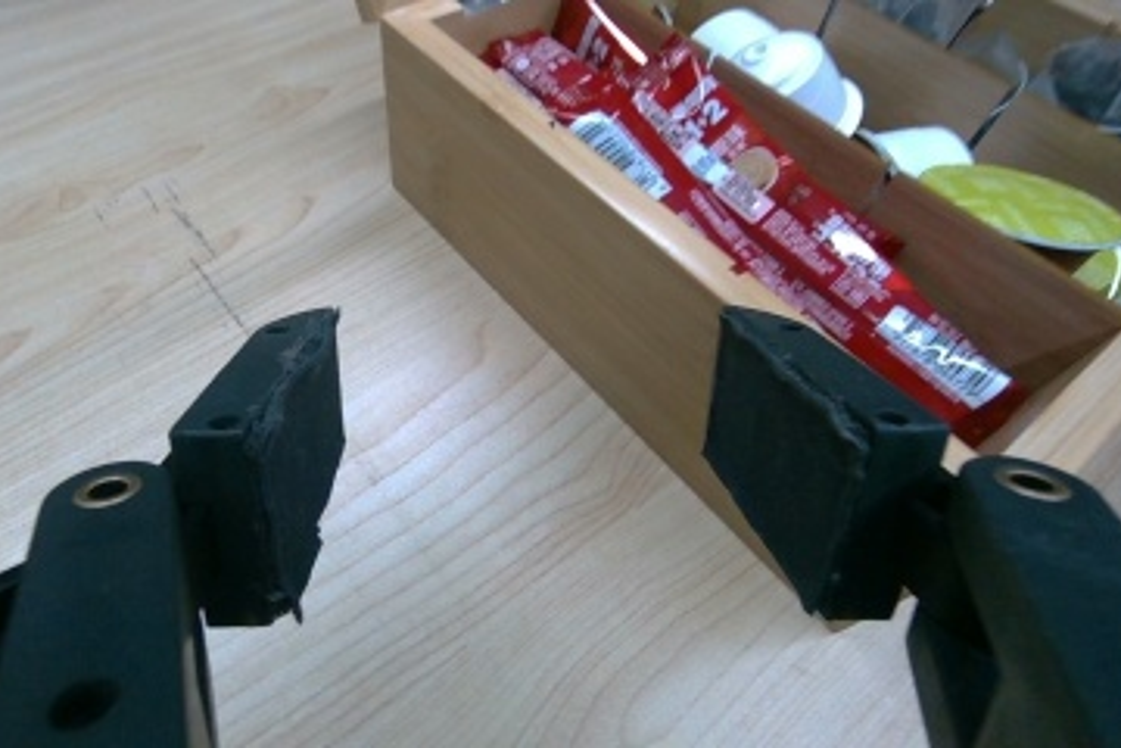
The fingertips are 102 millimeters off the table.
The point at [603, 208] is 70 millimeters above the table.
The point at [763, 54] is 73 millimeters above the table.
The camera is 196 millimeters above the table.
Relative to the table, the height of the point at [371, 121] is 0 millimeters.
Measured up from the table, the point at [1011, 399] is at 50 millimeters.
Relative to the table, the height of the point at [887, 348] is 52 millimeters.
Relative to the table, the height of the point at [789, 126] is 69 millimeters.
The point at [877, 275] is 56 millimeters above the table.
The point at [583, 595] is 0 millimeters above the table.
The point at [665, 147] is 70 millimeters above the table.
